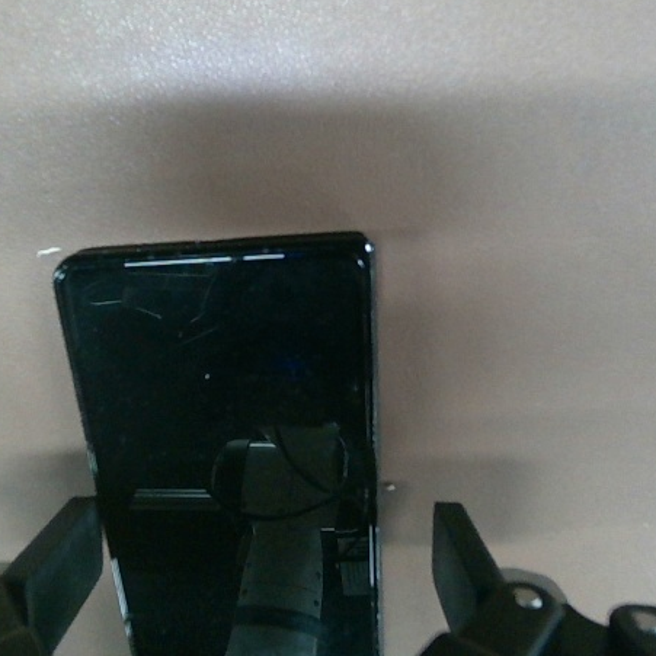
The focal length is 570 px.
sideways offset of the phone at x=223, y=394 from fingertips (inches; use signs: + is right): -0.4
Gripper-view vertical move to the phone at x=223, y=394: up
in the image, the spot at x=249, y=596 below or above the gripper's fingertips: below
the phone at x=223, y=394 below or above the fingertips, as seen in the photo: above
